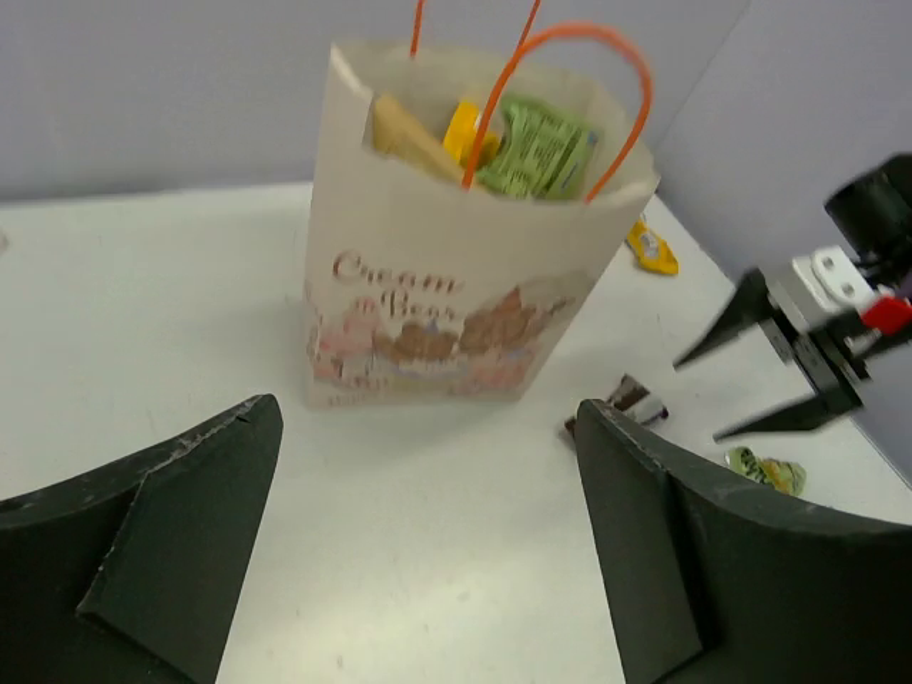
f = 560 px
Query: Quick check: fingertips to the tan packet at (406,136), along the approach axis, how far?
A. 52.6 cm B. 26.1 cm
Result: B. 26.1 cm
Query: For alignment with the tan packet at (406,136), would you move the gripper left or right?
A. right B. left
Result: B. left
